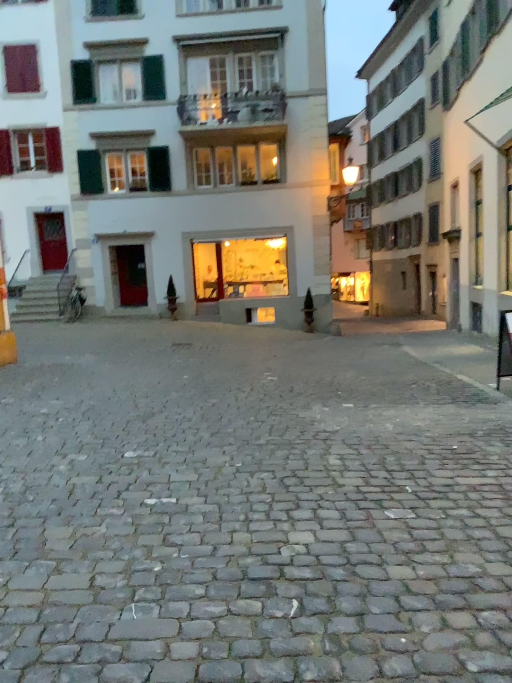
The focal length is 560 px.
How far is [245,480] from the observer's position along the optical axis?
370 centimetres

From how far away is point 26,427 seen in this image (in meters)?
4.82

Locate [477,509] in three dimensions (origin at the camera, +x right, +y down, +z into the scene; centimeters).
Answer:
(128, 101, 324)

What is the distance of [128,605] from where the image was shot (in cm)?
226

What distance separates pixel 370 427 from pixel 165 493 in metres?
2.17

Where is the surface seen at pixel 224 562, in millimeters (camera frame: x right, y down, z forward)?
(-142, 1053, 2598)

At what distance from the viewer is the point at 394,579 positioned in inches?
96.7

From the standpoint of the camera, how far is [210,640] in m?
2.05

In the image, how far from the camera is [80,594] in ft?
7.66

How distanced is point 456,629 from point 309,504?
1.26 meters

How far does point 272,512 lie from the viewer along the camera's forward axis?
125 inches

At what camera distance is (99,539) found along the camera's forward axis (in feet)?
9.30

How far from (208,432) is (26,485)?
164 cm

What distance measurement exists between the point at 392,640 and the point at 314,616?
0.30 meters

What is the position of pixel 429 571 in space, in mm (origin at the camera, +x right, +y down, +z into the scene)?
(782, 1061, 2529)

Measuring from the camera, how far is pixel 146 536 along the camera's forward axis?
2.87 meters
